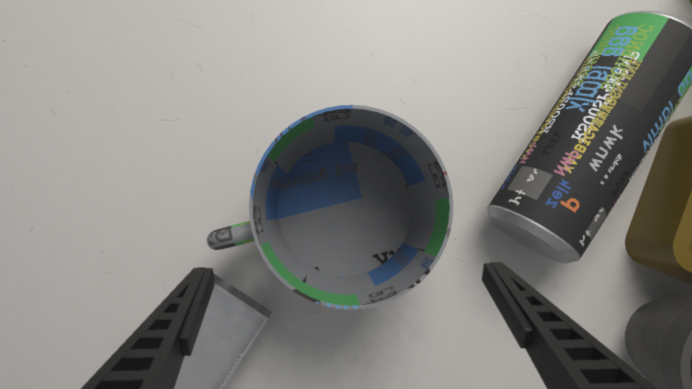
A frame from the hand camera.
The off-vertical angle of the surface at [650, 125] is 63°.
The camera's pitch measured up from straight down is 3°.
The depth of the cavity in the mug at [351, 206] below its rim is 7.1 centimeters.
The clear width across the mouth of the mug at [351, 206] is 8.7 centimeters.
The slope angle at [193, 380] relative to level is 0°.
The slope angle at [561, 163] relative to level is 34°.
